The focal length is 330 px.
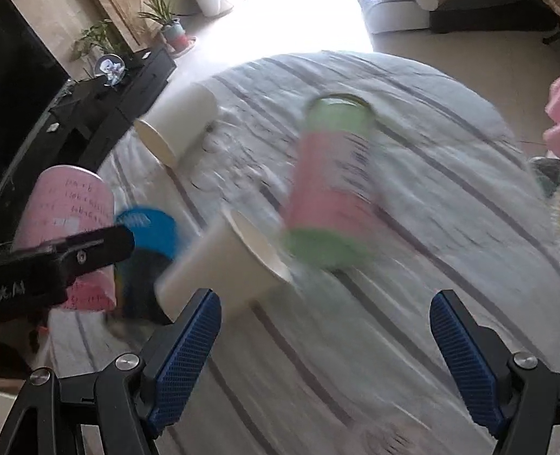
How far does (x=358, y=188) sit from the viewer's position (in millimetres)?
227

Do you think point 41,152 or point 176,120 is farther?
point 41,152

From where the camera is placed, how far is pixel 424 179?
26.3 centimetres

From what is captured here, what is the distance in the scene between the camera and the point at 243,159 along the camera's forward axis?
34.6cm

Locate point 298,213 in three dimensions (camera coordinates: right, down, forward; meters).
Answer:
(0.012, -0.010, 0.224)

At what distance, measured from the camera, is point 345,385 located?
0.698 feet

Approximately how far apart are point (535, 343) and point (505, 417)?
182 mm

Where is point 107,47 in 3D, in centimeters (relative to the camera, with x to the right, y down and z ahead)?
(-113.1, -109.4, 168.3)

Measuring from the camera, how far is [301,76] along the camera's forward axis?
0.380m

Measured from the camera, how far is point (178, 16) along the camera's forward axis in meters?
2.215

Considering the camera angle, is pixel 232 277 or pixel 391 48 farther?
pixel 391 48

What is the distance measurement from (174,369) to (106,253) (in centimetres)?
8.4

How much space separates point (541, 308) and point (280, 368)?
201 millimetres

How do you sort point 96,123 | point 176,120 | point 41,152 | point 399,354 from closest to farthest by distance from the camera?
point 399,354, point 176,120, point 41,152, point 96,123

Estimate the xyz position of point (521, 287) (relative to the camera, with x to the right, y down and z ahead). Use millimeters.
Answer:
(175, 47, 196)

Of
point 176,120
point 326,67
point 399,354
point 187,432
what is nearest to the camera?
point 399,354

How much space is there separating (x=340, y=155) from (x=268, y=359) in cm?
16.1

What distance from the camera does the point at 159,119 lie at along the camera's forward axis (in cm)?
33.0

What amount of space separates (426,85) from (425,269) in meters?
0.207

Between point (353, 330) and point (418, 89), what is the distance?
9.97 inches

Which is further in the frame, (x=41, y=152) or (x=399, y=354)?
(x=41, y=152)

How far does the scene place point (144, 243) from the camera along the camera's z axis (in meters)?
0.271

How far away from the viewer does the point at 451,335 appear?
0.090 m
